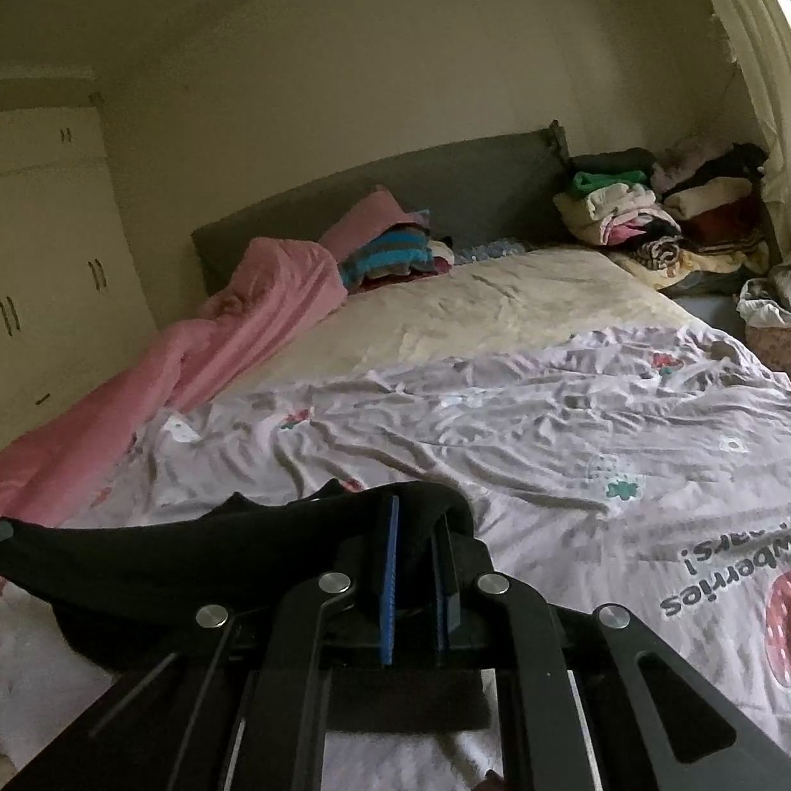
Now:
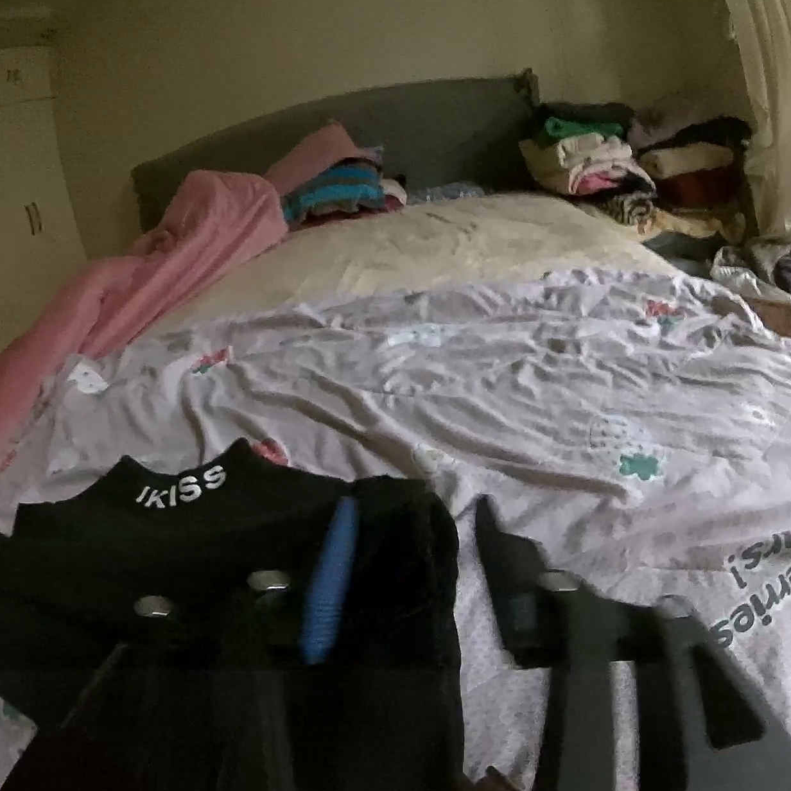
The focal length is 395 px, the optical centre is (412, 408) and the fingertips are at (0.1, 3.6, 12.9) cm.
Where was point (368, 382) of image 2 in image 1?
[427, 437]
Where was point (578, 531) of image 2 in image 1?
[570, 535]
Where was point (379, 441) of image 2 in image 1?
[435, 479]
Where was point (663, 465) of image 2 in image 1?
[641, 488]
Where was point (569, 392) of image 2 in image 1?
[578, 438]
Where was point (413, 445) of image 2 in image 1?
[459, 481]
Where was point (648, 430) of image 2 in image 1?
[634, 463]
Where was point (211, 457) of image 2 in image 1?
[309, 493]
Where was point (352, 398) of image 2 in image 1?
[415, 449]
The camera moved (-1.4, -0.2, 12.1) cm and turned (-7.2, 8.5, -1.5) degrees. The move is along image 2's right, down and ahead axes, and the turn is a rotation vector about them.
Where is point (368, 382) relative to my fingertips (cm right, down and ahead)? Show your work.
Match in image 1: (427, 437)
Lens distortion: small
Corrected for the turn = (427, 437) rotated by (7.2, -8.5, 1.5) degrees = (368, 387)
Parallax in y = 387 - 382 = 5 px, too small to triangulate
Depth by eye ≈ 37.3 cm
Right of the camera = (x - centre x) · depth / focal length = (368 - 412) · 37.3 / 395 = -4.2 cm
Down from the camera = (y - centre y) · depth / focal length = (382 - 408) · 37.3 / 395 = -2.5 cm
From the fingertips = (right, down, depth) - fingertips = (-4.2, -2.5, 37.3) - (0.1, 3.6, 12.9) = (-4.3, -6.1, 24.4) cm
Is that point where the fingertips would close? no
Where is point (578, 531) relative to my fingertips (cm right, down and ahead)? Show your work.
Match in image 1: (570, 535)
Lens distortion: noticeable, but triangulation still works here
Corrected for the turn = (570, 535) rotated by (7.2, -8.5, 1.5) degrees = (499, 481)
Parallax in x = 499 - 578 = -79 px
Pixels from centre = 499 - 412 = 87 px
Depth = (focal length · move right - pixels from centre · move ahead) / parallax = (395 · (-1.4) - 87 · 12.1) / (-79) = (-553 - 1052.7) / (-79) = -1605.7 / (-79) = 20.3 cm
Right of the camera ≈ 9.4 cm
Down from the camera ≈ 7.1 cm
From the fingertips = (right, down, depth) - fingertips = (9.4, 7.1, 20.3) - (0.1, 3.6, 12.9) = (9.3, 3.5, 7.4) cm
Is that point where the fingertips would close? no
